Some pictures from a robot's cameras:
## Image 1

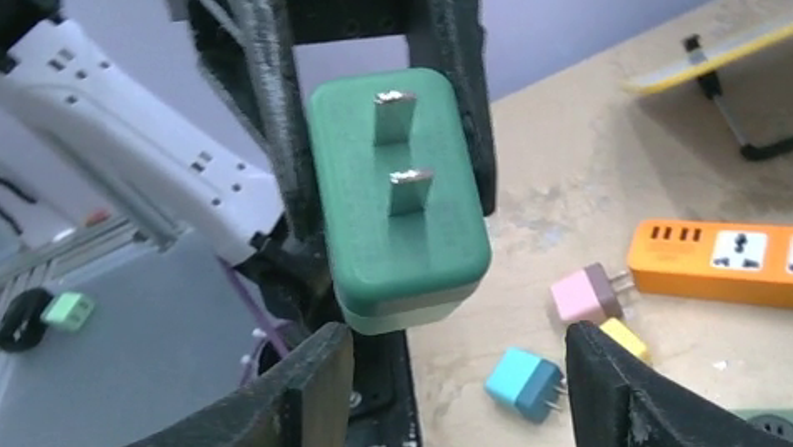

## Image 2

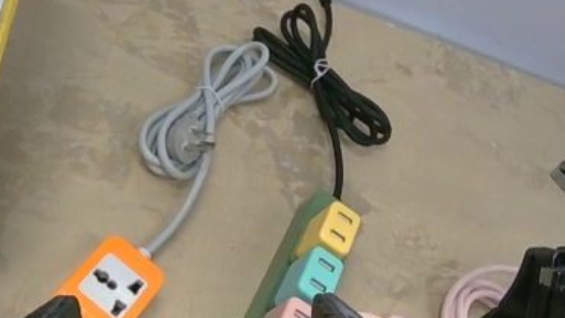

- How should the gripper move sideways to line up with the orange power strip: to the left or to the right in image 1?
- right
